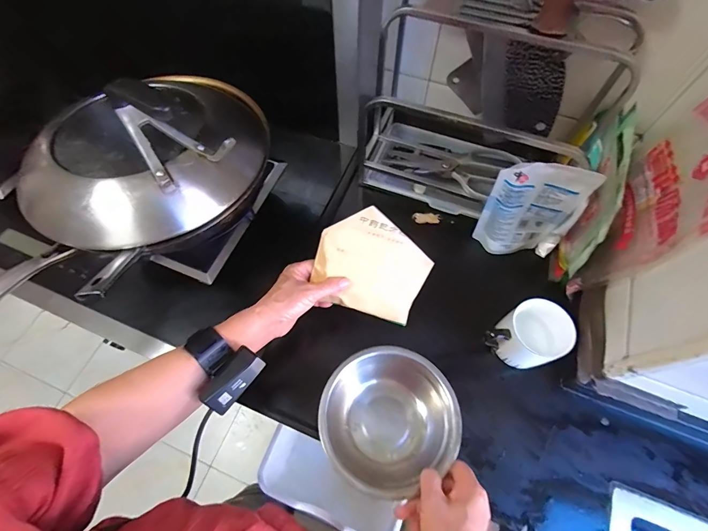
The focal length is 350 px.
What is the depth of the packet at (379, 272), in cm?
48.4
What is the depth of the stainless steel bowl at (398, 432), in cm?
45.8
